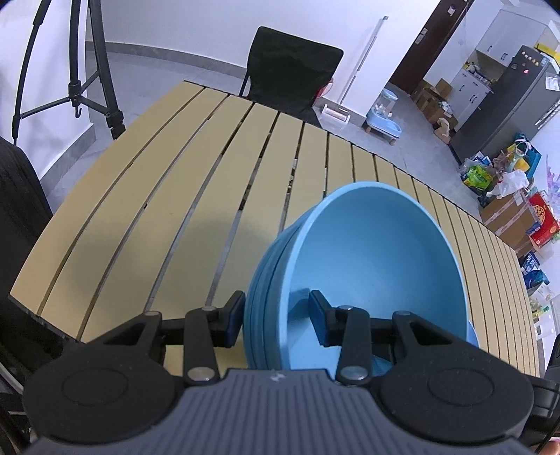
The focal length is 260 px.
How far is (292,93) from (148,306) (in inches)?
37.58

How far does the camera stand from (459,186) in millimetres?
2022

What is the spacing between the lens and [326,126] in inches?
63.30

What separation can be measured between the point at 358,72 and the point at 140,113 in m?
1.371

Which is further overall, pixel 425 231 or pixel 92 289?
pixel 92 289

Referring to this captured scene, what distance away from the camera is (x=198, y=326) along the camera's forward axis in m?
0.085

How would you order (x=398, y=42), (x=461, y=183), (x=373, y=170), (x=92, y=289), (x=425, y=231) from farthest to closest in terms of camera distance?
1. (x=461, y=183)
2. (x=398, y=42)
3. (x=373, y=170)
4. (x=92, y=289)
5. (x=425, y=231)

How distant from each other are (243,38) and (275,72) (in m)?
0.946

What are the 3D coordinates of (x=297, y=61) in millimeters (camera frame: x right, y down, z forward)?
(65, -638, 805)

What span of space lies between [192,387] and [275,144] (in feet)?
1.488

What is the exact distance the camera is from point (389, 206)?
162 millimetres

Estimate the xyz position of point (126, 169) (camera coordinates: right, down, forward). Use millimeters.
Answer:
(-223, -95, 324)

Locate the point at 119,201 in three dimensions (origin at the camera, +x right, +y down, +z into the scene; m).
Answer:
(-0.207, -0.044, 0.291)

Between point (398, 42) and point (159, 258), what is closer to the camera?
point (159, 258)

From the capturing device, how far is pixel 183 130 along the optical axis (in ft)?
1.320

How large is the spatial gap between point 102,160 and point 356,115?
1789mm

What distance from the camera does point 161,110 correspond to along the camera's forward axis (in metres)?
0.415

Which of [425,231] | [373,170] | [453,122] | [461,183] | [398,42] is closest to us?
[425,231]

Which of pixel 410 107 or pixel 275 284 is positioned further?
pixel 410 107

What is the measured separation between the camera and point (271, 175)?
1.334ft

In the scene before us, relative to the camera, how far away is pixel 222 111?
1.534 ft

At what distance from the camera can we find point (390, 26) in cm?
112.7

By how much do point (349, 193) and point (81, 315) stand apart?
27.5 centimetres
